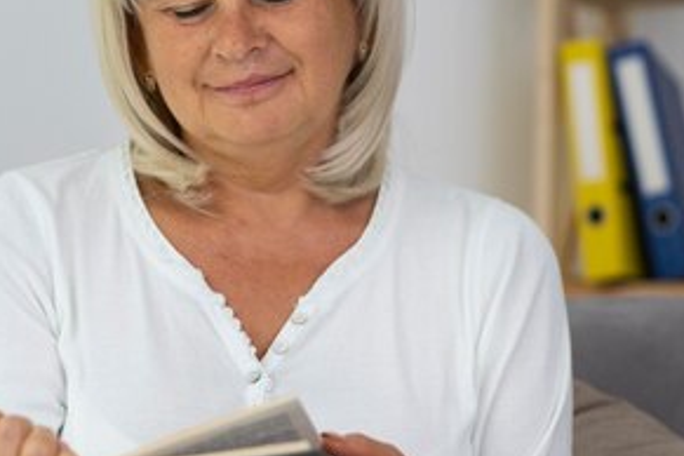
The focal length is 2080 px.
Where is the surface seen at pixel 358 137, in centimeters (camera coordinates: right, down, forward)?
(1, -8, 172)

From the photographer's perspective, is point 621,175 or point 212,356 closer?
point 212,356

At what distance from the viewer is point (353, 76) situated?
1762 mm

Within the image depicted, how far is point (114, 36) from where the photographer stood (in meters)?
1.66

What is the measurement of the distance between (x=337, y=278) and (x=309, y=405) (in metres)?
0.11

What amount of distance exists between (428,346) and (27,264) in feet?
1.05

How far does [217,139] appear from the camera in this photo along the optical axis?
1.65 m

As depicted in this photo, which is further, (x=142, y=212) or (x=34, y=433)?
(x=142, y=212)

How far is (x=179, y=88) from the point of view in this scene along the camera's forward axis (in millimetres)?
1627

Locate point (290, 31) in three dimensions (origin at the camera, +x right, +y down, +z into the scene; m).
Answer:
(-0.04, -0.15, 1.61)

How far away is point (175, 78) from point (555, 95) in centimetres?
167

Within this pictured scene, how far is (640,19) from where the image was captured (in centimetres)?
355

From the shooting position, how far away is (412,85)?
3.35 meters

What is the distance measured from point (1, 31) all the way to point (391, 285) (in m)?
1.65

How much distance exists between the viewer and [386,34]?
173 cm

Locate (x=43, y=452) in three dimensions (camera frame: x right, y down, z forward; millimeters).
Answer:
(-169, 127, 1179)

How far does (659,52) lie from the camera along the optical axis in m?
3.53

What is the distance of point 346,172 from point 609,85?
1.52 m

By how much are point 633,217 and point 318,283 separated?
5.35 ft

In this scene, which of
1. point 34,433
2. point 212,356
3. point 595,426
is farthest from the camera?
point 595,426

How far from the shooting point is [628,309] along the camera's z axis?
6.99ft

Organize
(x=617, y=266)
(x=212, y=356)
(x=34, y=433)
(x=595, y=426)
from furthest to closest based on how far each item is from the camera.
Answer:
1. (x=617, y=266)
2. (x=595, y=426)
3. (x=212, y=356)
4. (x=34, y=433)

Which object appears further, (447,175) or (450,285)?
(447,175)
